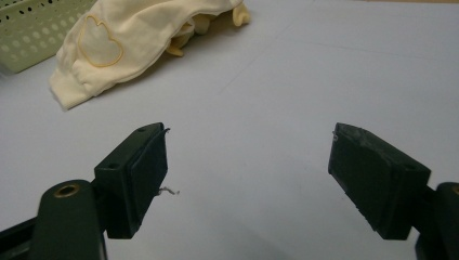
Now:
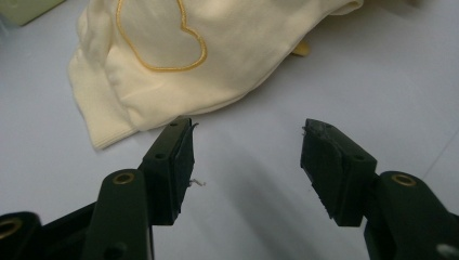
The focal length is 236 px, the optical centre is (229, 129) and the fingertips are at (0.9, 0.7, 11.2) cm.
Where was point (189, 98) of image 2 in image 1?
[117, 73]
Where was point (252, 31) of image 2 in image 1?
[142, 38]
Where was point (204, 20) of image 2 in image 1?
[118, 33]
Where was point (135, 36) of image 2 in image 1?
[88, 50]
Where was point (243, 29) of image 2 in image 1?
[137, 37]
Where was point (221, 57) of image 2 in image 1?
[129, 50]
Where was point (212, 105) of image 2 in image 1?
[129, 75]
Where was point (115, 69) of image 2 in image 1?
[77, 68]
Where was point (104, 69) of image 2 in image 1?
[71, 72]
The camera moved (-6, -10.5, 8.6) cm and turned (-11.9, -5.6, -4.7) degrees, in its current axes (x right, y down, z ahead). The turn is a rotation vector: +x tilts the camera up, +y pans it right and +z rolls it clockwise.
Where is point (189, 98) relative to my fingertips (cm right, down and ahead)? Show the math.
Match in image 1: (117, 73)
Lens distortion: small
Corrected for the turn = (117, 73) rotated by (11.9, 5.6, 4.7) degrees = (144, 13)
Disparity in y = 13 − 98 = -85 px
Pixels from centre = 13 − 129 = -116 px
Depth = (focal length × move down − pixels from centre × move ahead) / disparity = (236 × (-10.5) − (-116) × 8.6) / (-85) = (-2478 − (-997.6)) / (-85) = -1480.4 / (-85) = 17.4 cm
Right of the camera = (x − centre x) × depth / focal length = (189 − 229) × 17.4 / 236 = -2.9 cm
Down from the camera = (y − centre y) × depth / focal length = (98 − 129) × 17.4 / 236 = -2.3 cm
Offset = (right, down, depth) − fingertips = (-2.9, -2.3, 17.4) − (0.9, 0.7, 11.2) = (-3.8, -3.0, 6.2) cm
Between the fingers? no
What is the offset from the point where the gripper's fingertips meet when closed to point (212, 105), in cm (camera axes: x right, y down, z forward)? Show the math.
Match in image 1: (129, 75)
Lens distortion: small
Corrected for the turn = (129, 75) rotated by (11.9, 5.6, 4.7) degrees = (156, 15)
Disparity in y = 15 − 105 = -90 px
Pixels from centre = 15 − 129 = -114 px
Depth = (focal length × move down − pixels from centre × move ahead) / disparity = (236 × (-10.5) − (-114) × 8.6) / (-90) = (-2478 − (-980.4)) / (-90) = -1497.6 / (-90) = 16.6 cm
Right of the camera = (x − centre x) × depth / focal length = (212 − 229) × 16.6 / 236 = -1.2 cm
Down from the camera = (y − centre y) × depth / focal length = (105 − 129) × 16.6 / 236 = -1.7 cm
Offset = (right, down, depth) − fingertips = (-1.2, -1.7, 16.6) − (0.9, 0.7, 11.2) = (-2.1, -2.4, 5.4) cm
Between the fingers? no
